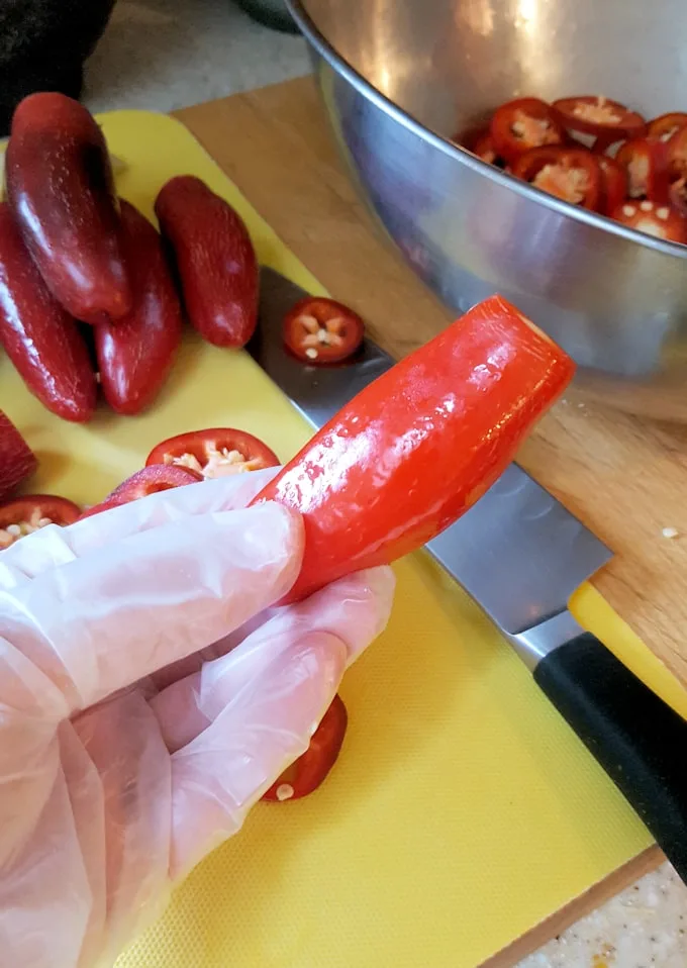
> What's the distance from my viewpoint to the sliced pepper in bowl @ <563, 174>? In cm, please. Leave out the unit.
42
> Tell me if the pepper ring with seeds @ <322, 330> is nearer to the camera than 60 cm. Answer yes or no.
Yes
> Of the two, the red chili pepper @ <419, 442> and the spot at pixel <169, 423>, which one is farther back?
spot at pixel <169, 423>
> Between the spot at pixel <143, 153> and the pepper ring with seeds @ <322, 330>, how far is it? In cm, please. Leave out the unit.
12
> As seen in the photo, which lies farther from the camera: the spot at pixel <143, 153> or the spot at pixel <489, 415>?
spot at pixel <143, 153>
> If I'm looking through this camera, how far away is the spot at pixel <258, 44>? In cm, please. Leave out the unit.
56
